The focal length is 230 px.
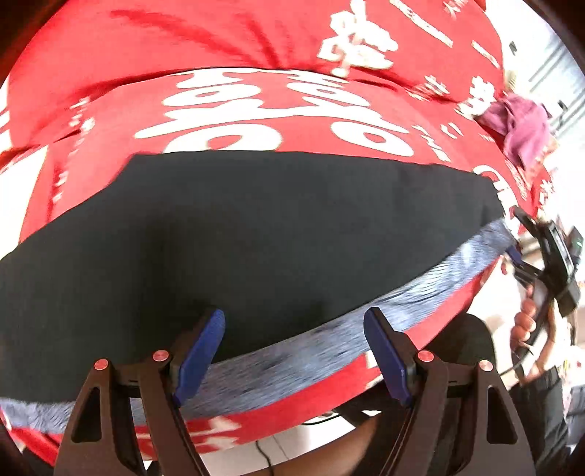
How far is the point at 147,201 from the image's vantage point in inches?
5.66

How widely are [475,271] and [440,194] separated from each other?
0.11 metres

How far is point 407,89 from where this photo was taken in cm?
47.8

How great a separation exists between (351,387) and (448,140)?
58.4cm

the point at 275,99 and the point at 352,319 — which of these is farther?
the point at 275,99

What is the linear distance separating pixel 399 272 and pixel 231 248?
13.8 cm

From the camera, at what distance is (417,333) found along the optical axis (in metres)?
0.21

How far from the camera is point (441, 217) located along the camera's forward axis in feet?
0.72

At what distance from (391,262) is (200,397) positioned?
0.581ft

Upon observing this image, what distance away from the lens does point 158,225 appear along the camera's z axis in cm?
14.2

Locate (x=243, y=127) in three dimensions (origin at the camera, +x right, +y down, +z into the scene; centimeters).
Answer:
(-5.9, -14.4, 23.6)

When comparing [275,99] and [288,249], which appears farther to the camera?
[275,99]

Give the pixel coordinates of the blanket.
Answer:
[219,44]

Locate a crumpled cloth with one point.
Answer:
(519,128)

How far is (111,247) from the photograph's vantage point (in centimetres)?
12.7

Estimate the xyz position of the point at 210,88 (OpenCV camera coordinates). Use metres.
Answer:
(-0.134, -0.258, 0.278)

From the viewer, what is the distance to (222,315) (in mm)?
109

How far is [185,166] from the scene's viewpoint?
158mm

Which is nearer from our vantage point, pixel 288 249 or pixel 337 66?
pixel 288 249
